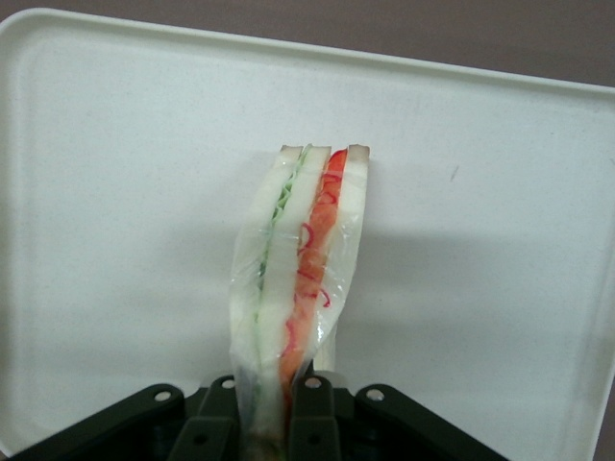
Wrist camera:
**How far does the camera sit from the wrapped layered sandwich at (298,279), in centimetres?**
13.8 centimetres

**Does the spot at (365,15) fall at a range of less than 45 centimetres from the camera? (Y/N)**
Y

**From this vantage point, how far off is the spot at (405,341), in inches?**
9.2 inches

